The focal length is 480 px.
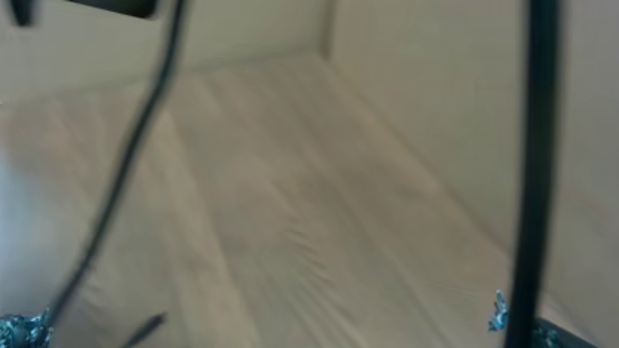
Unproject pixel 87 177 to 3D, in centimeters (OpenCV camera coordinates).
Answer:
(-35.9, 0.6, 75.9)

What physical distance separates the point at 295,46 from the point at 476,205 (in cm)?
57.4

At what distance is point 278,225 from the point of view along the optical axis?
0.710 m

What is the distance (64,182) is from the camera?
0.747m

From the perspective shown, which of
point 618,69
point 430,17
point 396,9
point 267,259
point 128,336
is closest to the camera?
point 618,69

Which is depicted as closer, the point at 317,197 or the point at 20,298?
the point at 20,298

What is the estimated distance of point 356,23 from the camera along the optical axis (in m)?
0.958

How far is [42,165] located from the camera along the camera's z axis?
0.774 metres

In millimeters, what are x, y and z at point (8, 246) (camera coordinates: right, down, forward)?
(-418, 100, 646)

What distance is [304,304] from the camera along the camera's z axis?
24.09 inches

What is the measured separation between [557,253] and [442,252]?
14.3 centimetres

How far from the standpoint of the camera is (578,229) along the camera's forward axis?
0.589 metres

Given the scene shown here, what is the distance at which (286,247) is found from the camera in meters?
0.679

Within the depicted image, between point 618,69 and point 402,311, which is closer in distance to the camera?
point 618,69

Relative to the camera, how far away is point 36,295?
0.592 m

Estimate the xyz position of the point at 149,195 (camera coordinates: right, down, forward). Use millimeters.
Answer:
(-248, 33, 737)

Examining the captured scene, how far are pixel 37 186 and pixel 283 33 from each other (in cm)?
60.2

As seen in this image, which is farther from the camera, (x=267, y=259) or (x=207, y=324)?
(x=267, y=259)

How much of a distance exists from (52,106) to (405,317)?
2.447 ft

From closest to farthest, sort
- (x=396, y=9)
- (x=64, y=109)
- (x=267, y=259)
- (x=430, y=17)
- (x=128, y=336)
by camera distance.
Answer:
(x=128, y=336)
(x=267, y=259)
(x=430, y=17)
(x=396, y=9)
(x=64, y=109)

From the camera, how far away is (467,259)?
68.7 cm

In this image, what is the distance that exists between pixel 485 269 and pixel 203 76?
0.671 m

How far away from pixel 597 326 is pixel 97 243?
0.643 m
